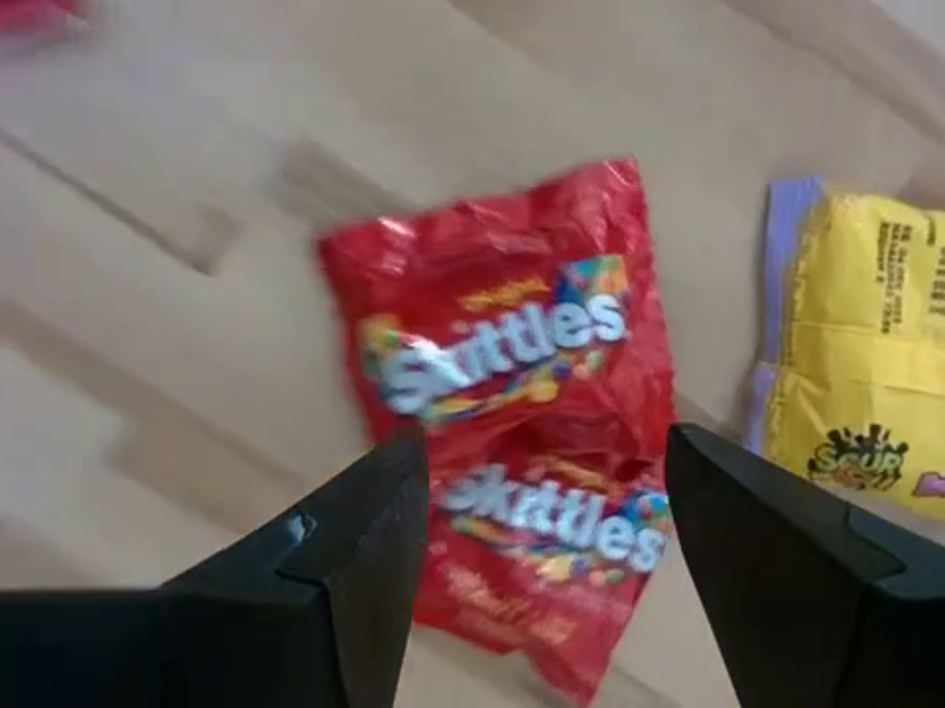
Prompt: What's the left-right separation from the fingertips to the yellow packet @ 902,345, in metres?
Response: Right 0.080 metres

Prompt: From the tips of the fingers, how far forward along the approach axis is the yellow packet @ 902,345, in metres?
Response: Around 0.040 metres

